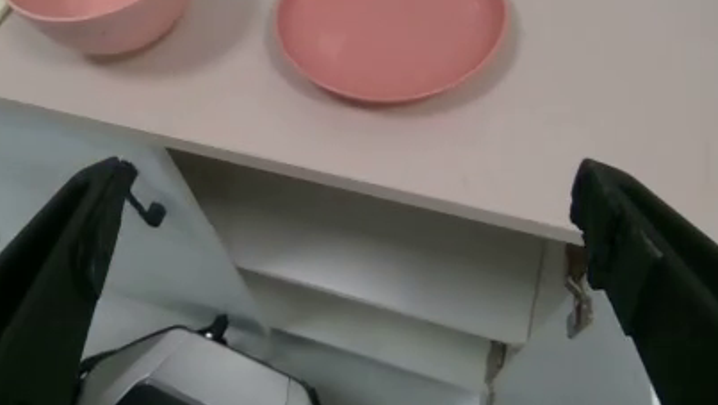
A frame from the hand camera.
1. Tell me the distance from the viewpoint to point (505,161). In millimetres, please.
I'd estimate 385 mm.
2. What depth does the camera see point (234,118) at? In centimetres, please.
Roughly 41.3 cm.
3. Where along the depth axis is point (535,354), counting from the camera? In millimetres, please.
614 mm.
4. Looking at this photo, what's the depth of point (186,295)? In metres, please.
0.928 m.
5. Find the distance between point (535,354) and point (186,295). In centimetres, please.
Just about 55.6 cm.
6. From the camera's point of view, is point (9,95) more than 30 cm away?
Yep.
